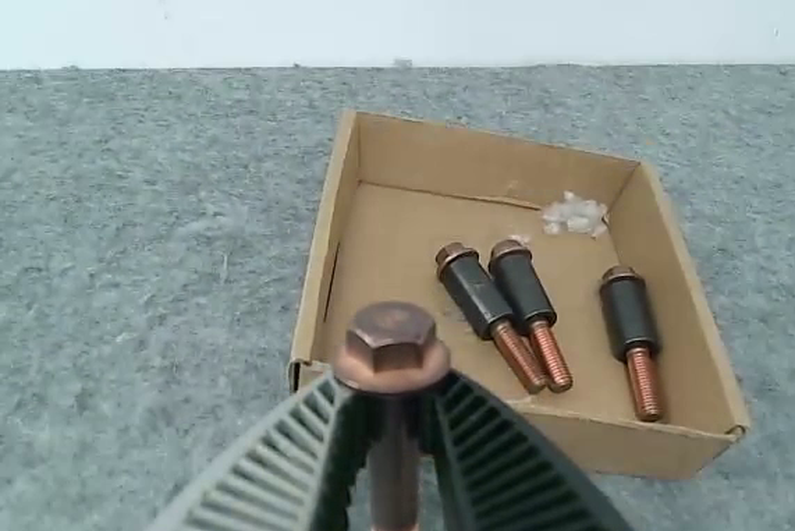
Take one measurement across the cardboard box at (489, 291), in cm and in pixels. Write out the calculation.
Real size ≈ 15.6 cm
Opposite edges: (309, 257), (719, 336)
Size in the image = √((719 − 309)² + (336 − 257)²) = 418 px
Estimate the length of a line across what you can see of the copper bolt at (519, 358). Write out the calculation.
Real size ≈ 3.2 cm
Opposite edges: (496, 324), (540, 389)
Size in the image = √((540 − 496)² + (389 − 324)²) = 78 px
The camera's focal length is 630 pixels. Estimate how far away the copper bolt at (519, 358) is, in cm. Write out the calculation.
Distance = focal length × real size ÷ size in the image = 630 × 3.2 ÷ 78 = 25.8 cm
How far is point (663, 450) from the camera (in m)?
0.22
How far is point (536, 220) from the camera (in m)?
0.32
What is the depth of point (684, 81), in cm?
47.6
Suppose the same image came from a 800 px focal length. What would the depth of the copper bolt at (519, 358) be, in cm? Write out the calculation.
Distance = focal length × real size ÷ size in the image = 800 × 3.2 ÷ 78 = 32.8 cm
